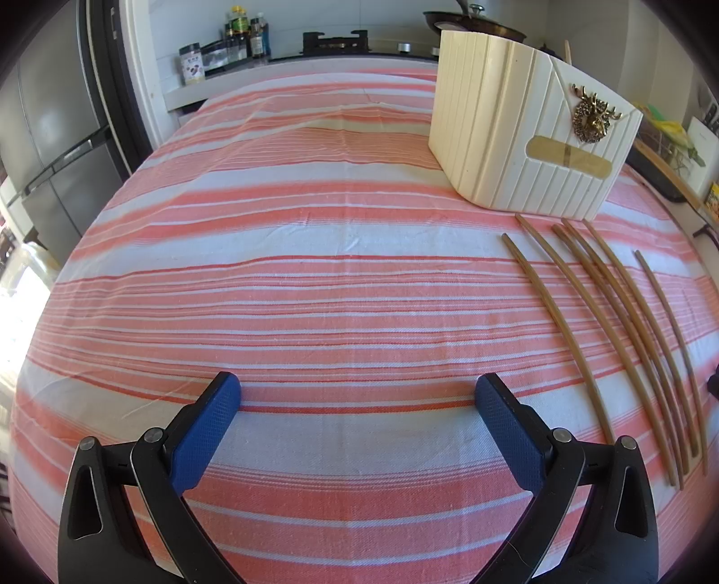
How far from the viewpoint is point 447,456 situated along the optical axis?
9.1cm

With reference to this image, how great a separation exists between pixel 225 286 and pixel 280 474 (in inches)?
3.87

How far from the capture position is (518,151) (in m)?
0.139

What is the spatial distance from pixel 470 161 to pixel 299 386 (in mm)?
176

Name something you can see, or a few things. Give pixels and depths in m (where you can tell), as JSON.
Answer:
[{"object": "fridge", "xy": [48, 148]}, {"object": "cream ribbed utensil holder", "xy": [526, 129], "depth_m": 0.125}]

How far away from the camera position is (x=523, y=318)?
127 mm

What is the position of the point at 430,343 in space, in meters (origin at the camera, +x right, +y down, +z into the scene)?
(0.033, 0.021, 0.120)

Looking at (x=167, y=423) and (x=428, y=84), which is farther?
(x=428, y=84)

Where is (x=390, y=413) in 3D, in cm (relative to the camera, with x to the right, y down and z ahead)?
(1.3, 4.6, 10.2)

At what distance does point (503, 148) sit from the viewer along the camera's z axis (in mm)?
141

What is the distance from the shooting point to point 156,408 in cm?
9.8

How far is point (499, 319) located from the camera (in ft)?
0.416

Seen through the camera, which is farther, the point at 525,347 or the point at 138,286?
the point at 138,286

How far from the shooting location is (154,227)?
0.559ft

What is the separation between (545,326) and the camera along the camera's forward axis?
0.123 meters

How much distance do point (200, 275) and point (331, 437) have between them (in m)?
0.114

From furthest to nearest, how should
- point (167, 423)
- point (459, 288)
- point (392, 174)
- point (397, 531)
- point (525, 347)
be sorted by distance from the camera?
point (392, 174)
point (459, 288)
point (525, 347)
point (167, 423)
point (397, 531)

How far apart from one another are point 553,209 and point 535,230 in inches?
1.33
